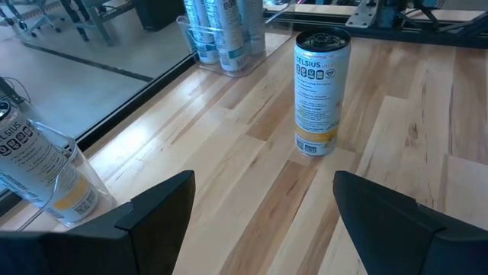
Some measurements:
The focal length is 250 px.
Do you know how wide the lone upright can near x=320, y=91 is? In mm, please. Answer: 54 mm
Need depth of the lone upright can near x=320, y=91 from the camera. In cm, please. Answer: 26.2 cm
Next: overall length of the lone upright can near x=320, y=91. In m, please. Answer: 0.157 m
